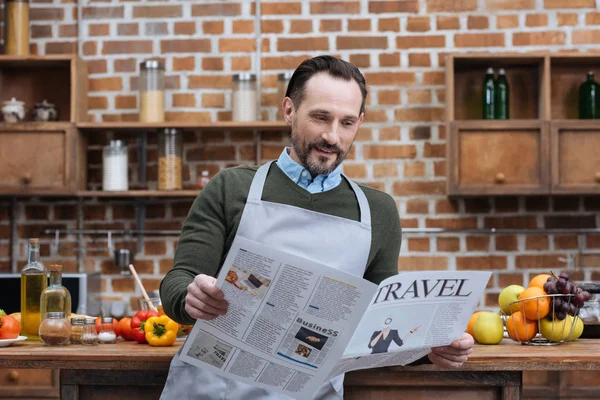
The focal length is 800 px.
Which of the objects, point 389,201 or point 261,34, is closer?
point 389,201

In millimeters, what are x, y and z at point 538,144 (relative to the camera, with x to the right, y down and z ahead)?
(1055, -245, 3541)

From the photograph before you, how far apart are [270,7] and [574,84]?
1478 mm

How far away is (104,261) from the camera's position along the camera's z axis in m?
3.83

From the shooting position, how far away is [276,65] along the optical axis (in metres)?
3.82

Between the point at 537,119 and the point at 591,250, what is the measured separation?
68 cm

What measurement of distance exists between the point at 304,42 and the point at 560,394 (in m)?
1.96

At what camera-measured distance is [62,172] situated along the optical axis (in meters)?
3.57

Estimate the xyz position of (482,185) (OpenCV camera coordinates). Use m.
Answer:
(0.80, -0.06, 3.53)

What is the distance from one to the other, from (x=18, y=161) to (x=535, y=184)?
230 centimetres

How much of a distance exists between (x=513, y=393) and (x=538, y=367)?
0.36 ft

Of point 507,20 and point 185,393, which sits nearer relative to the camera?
point 185,393

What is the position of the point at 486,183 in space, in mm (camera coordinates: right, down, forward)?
(824, -73, 3537)

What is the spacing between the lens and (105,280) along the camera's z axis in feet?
12.5

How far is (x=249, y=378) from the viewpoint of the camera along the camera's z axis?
5.27 feet

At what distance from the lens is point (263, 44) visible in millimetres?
3826

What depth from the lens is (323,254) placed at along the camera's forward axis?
1882 mm

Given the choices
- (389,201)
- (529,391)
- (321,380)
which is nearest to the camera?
(321,380)

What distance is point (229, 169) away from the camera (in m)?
1.97

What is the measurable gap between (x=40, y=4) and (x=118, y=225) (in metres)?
1.14

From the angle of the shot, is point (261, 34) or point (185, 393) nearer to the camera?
point (185, 393)

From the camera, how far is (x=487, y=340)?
215cm

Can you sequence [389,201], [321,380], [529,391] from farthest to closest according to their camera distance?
1. [529,391]
2. [389,201]
3. [321,380]
